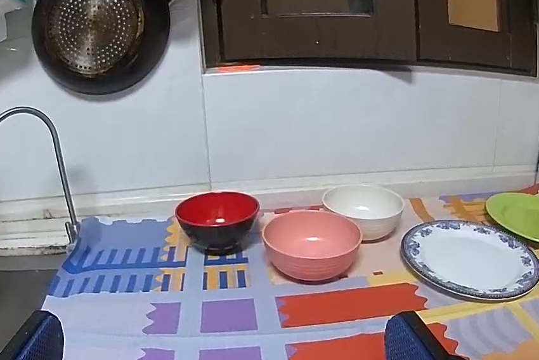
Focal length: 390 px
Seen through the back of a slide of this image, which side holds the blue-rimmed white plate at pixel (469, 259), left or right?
left
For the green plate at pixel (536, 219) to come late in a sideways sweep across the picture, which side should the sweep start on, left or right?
left
